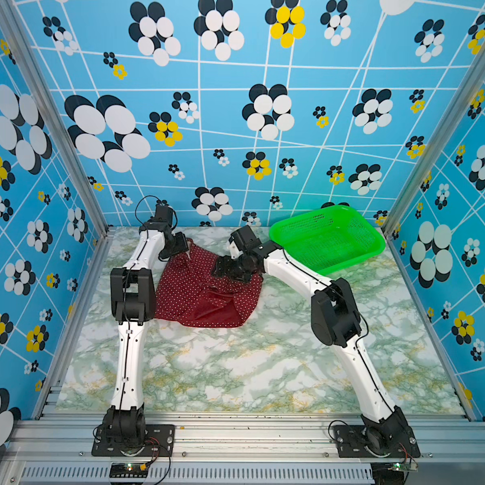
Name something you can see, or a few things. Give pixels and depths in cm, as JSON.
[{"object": "green plastic basket", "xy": [327, 239], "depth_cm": 118.6}]
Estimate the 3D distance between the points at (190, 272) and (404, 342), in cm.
72.8
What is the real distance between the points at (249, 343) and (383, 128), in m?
0.799
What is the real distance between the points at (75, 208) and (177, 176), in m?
0.382
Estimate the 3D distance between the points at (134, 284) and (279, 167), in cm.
65.3
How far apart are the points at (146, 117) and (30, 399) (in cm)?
89.7
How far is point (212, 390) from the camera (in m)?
0.834
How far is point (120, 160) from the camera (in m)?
1.026
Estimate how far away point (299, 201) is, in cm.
116.5
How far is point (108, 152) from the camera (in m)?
1.006
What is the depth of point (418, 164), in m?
1.024
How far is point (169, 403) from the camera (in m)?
0.814
